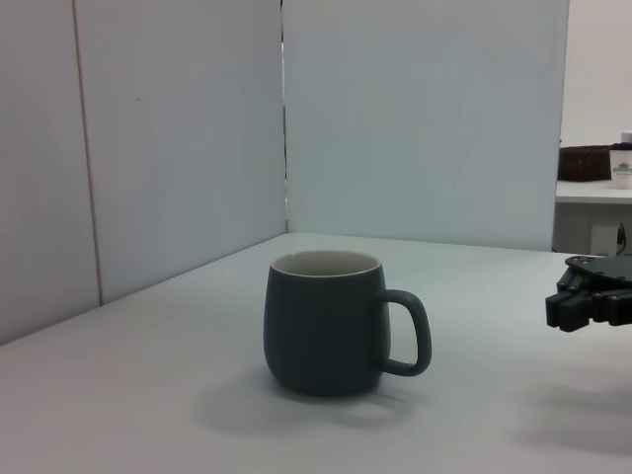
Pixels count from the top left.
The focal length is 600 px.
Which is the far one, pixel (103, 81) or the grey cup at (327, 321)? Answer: pixel (103, 81)
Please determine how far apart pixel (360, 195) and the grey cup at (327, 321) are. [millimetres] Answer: roughly 522 mm
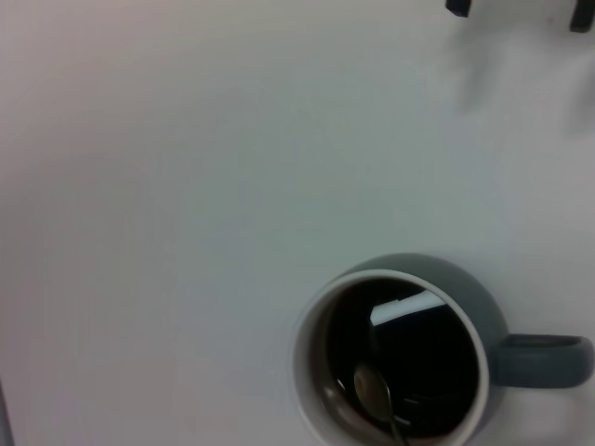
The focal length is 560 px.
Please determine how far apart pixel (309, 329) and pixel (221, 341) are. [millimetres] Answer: roughly 111 mm
